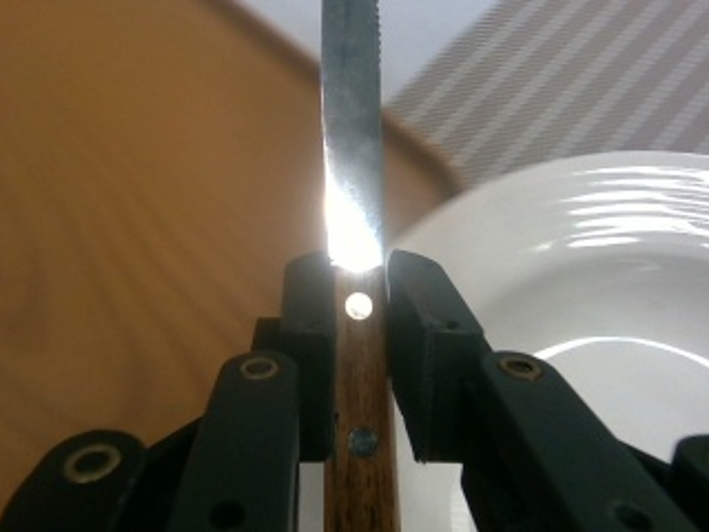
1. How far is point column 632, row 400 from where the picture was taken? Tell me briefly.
Roughly 15.7 centimetres from the viewpoint.
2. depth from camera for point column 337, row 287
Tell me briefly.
I'd say 9.2 centimetres.
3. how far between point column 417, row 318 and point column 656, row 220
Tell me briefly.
~11.0 centimetres
